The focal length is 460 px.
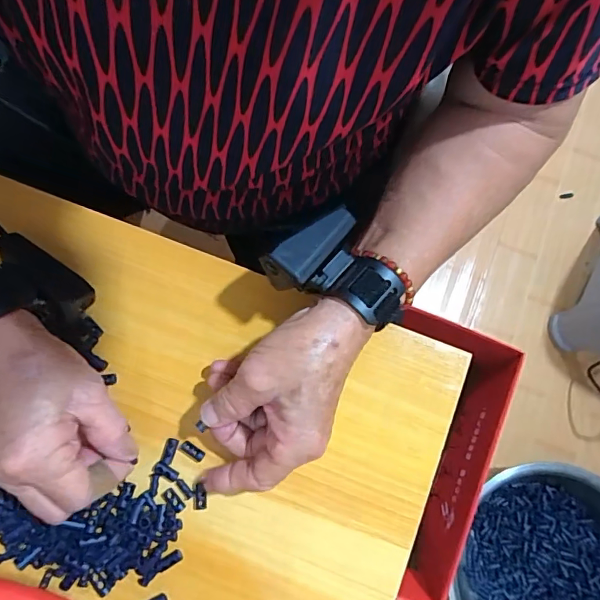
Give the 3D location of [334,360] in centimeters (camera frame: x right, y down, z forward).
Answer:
(2.1, 3.8, 29.0)

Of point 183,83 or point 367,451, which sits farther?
point 367,451

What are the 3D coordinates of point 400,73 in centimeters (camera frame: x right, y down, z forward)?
(5.6, -12.7, 26.5)

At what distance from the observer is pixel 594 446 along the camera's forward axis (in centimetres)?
87.7

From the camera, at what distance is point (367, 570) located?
0.34 meters

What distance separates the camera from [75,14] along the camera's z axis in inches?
9.53

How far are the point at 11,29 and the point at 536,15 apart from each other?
32.4cm

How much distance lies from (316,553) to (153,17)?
362 millimetres

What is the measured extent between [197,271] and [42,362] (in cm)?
14.5

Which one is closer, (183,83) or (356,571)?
(183,83)

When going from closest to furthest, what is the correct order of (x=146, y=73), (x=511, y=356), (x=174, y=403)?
(x=146, y=73) → (x=174, y=403) → (x=511, y=356)

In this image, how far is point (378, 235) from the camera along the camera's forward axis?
1.087 ft

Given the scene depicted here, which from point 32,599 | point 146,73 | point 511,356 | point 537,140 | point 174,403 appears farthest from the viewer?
point 511,356

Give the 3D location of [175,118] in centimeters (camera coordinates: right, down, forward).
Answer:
(-8.5, -12.4, 31.3)

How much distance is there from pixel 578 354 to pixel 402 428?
718mm

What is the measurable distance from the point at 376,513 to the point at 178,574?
0.15 meters

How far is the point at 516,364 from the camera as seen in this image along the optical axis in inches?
26.69

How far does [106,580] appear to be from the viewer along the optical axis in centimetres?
32.5

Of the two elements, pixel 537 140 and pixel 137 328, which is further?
pixel 137 328

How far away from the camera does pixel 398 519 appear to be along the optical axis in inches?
13.61

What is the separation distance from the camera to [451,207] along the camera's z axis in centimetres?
31.3

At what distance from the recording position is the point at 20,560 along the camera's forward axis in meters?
0.32

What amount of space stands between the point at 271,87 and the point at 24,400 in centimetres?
22.7
